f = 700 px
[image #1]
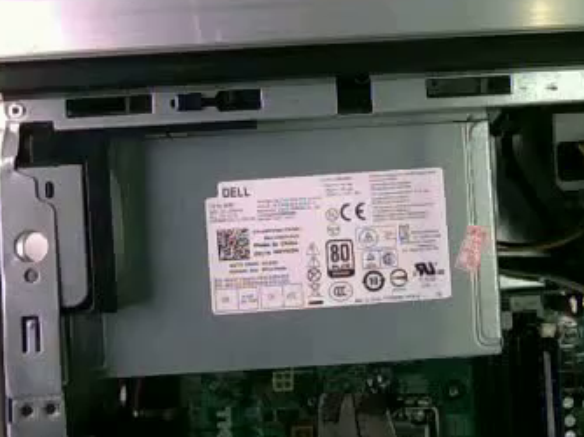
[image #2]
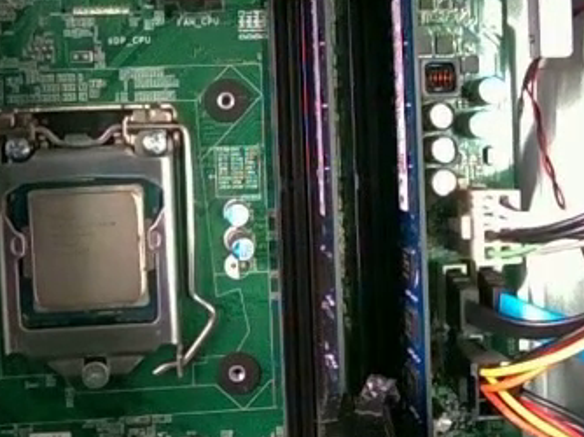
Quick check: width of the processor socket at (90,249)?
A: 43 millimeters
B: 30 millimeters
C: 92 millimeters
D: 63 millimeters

B

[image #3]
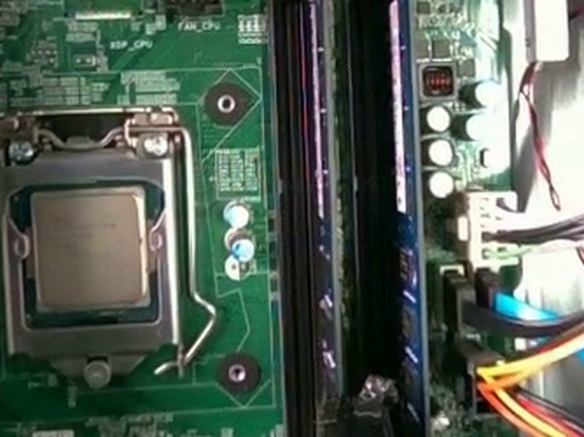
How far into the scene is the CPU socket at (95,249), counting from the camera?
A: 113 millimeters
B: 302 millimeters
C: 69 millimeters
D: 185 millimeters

D

